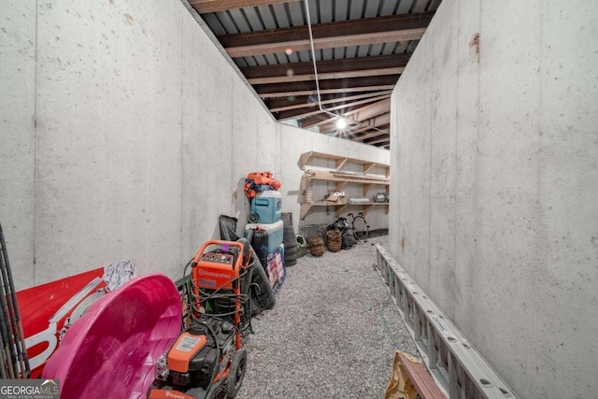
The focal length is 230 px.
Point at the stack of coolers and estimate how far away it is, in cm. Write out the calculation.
Pixel: (268, 234)
Endpoints: (263, 191), (275, 289)
Size in the image = √((275 − 263)² + (289 − 191)²) = 99 px
Real size ≈ 132.7 cm
Distance = focal length × real size ÷ size in the image = 230 × 132.7 ÷ 99 = 308.3 cm
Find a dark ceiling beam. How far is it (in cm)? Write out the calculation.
Pixel: (328, 35)
Endpoints: (223, 45), (429, 22)
Size in the image = √((429 − 223)² + (45 − 22)²) = 207 px
Real size ≈ 218.4 cm
Distance = focal length × real size ÷ size in the image = 230 × 218.4 ÷ 207 = 242.7 cm
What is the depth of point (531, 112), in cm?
127.5
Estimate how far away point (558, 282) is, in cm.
119.6
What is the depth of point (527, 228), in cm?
130.2
